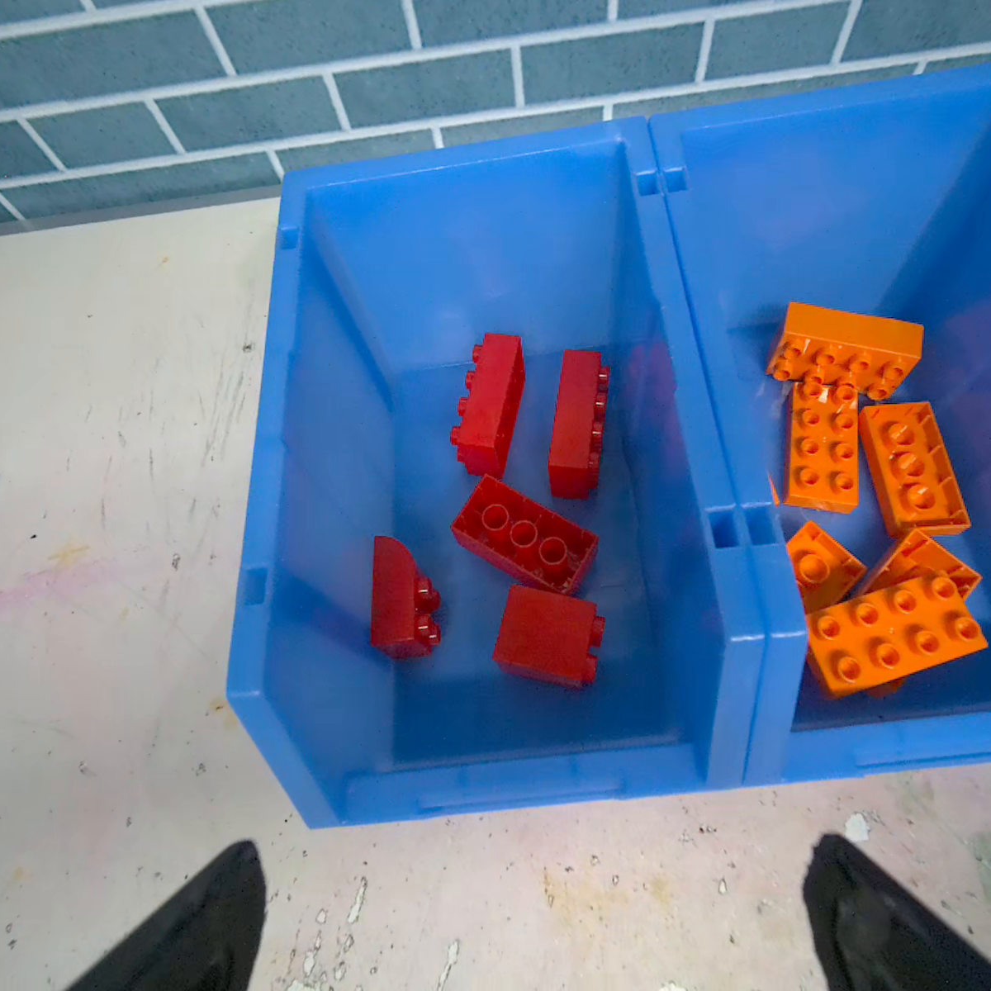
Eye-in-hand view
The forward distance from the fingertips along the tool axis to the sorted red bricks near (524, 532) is 17.3cm.
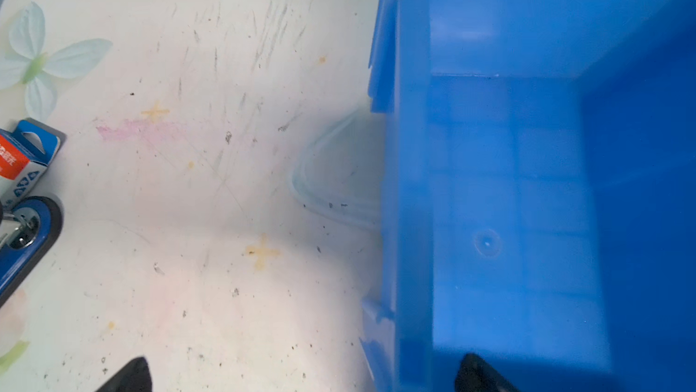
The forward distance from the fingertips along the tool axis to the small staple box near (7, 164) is 15.0cm.
